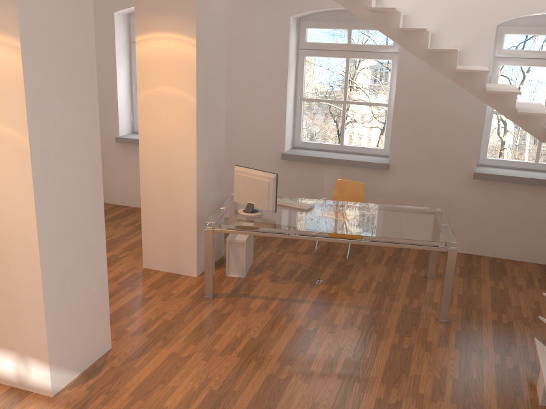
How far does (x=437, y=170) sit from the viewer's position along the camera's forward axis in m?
6.74

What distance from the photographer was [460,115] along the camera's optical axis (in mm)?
6504

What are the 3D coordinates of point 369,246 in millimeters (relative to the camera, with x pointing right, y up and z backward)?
(1176, -512, -6977)

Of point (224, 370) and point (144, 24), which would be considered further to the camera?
point (144, 24)

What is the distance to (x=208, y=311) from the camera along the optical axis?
16.9 feet

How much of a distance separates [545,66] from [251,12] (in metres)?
3.40

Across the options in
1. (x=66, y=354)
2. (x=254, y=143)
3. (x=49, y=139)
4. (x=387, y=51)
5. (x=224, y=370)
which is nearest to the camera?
(x=49, y=139)

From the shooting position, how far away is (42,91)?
343cm

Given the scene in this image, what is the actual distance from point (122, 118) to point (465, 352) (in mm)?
5532

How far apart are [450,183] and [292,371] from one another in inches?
136

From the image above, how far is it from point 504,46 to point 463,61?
2.16m

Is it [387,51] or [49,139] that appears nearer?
[49,139]

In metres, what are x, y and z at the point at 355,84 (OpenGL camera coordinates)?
(1.27, 1.84, -8.86)

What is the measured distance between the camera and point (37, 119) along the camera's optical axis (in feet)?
11.2

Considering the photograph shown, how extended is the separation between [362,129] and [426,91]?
248cm

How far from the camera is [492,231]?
6711 millimetres

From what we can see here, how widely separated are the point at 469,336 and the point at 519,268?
77.3 inches

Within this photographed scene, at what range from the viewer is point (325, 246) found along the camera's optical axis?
6.92 m

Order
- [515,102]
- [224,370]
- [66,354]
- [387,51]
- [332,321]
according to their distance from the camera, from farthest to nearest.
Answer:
[387,51] > [515,102] > [332,321] > [224,370] > [66,354]

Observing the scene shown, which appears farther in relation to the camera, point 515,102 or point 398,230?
point 515,102

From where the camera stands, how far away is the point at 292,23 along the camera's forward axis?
6956 millimetres

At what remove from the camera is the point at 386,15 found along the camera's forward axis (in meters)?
5.86

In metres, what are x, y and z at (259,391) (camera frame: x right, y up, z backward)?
(-0.10, -1.31, -4.01)
